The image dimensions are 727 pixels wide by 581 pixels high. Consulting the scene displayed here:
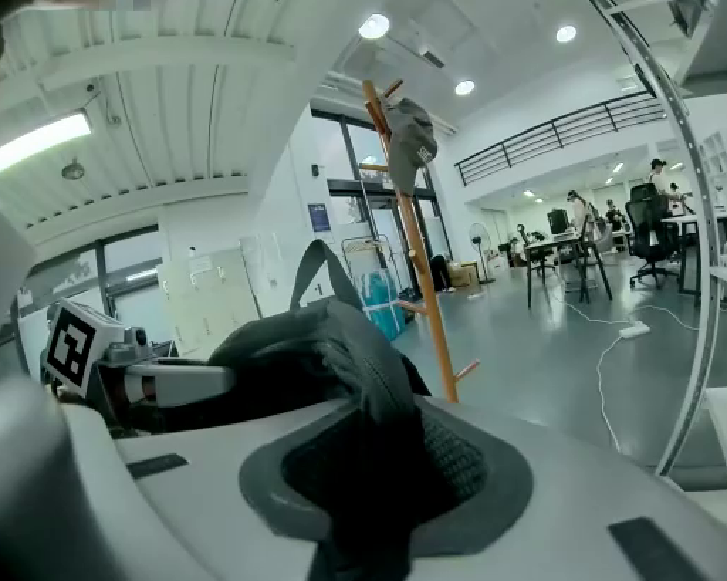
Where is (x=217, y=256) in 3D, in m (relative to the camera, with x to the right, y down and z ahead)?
(-1.570, -0.363, 2.109)

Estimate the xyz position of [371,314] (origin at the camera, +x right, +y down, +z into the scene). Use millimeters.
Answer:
(95, 301, 2654)

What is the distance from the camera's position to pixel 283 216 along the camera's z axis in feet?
9.567

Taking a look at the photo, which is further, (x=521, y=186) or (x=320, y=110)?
(x=521, y=186)

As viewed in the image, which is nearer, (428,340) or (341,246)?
(428,340)

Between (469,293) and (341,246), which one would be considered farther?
(469,293)

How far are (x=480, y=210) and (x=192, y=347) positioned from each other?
24.055 feet

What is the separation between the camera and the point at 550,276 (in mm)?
3117

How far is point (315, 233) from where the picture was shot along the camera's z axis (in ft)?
10.417

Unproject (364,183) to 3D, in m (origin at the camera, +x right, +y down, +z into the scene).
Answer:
(-0.016, -2.143, 4.076)

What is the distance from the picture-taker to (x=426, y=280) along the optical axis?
51.4 centimetres

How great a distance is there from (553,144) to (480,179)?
2.158m

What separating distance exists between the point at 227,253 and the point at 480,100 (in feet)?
21.867

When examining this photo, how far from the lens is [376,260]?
401.6cm

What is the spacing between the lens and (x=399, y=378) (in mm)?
92

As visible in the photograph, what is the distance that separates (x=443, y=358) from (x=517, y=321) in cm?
205.8

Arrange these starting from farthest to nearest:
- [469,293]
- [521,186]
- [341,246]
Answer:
[521,186] > [469,293] > [341,246]

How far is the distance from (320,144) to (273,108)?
96.13 inches

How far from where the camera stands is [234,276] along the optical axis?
2.196 metres

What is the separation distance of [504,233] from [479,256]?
1.905m

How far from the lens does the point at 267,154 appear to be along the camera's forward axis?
2.068m

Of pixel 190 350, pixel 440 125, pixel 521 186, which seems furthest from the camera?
pixel 440 125

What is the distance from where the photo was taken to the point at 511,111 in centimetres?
373.6
